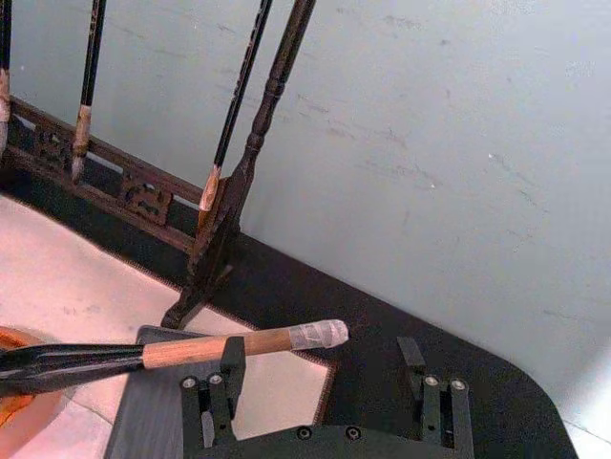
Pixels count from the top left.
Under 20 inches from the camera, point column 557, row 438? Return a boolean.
true
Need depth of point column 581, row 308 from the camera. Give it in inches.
roughly 16.3 inches
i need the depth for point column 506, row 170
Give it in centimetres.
roughly 38.6 centimetres
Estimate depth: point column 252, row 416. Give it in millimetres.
roughly 266 millimetres
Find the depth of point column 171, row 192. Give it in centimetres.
roughly 31.1 centimetres
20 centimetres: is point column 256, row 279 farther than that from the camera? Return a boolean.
true
